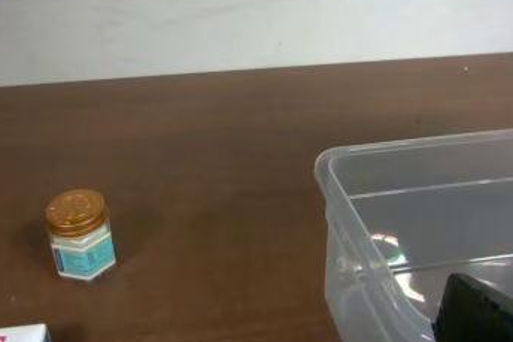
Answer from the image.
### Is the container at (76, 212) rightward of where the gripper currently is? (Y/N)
N.

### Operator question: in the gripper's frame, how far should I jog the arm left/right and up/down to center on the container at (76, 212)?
Left: 8.4 cm, down: 11.0 cm.

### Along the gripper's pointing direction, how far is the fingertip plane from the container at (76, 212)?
Approximately 18.3 cm.

